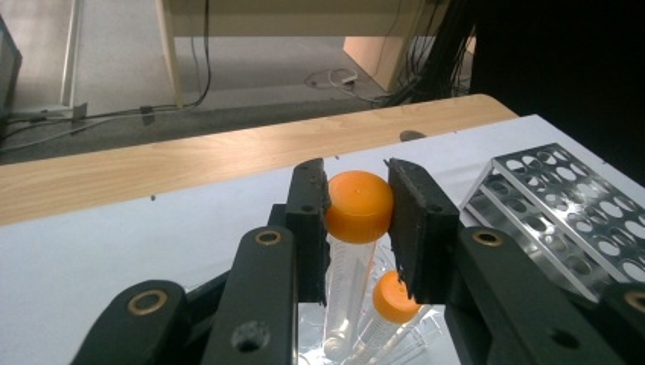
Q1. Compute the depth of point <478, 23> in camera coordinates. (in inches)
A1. about 52 inches

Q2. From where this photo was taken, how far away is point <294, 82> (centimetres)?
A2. about 185 centimetres

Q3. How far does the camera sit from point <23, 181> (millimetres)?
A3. about 320 millimetres

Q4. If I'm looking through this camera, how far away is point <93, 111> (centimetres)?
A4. about 142 centimetres

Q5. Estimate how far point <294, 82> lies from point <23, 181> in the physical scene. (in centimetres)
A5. about 163 centimetres

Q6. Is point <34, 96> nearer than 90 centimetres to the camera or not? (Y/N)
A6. N

